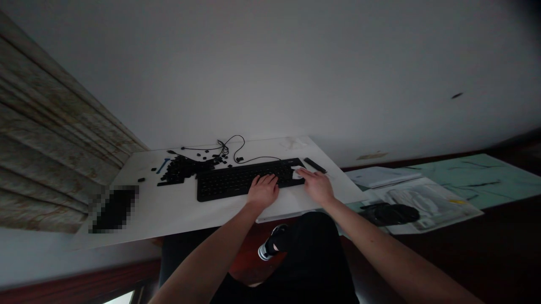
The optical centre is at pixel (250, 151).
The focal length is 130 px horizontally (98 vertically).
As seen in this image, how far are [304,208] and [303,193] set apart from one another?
57 mm

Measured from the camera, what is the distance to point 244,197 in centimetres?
44.5

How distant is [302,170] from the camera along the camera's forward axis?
1.531ft

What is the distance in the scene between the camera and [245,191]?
17.90 inches

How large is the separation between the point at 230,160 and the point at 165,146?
33.3 cm

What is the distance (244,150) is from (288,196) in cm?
31.6

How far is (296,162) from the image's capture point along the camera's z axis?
1.776 ft

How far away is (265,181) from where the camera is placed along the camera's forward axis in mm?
451

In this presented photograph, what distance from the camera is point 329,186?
15.56 inches

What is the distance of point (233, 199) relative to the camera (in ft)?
1.45

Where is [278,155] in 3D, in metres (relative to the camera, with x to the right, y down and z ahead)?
(0.127, 0.023, 0.588)

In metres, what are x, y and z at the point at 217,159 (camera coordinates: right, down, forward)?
(-0.144, 0.045, 0.582)

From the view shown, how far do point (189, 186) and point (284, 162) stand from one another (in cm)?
38.1

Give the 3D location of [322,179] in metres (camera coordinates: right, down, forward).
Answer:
(0.222, 0.113, 0.403)

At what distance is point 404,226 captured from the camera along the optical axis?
1.729ft

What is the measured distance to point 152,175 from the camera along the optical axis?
1.684 ft
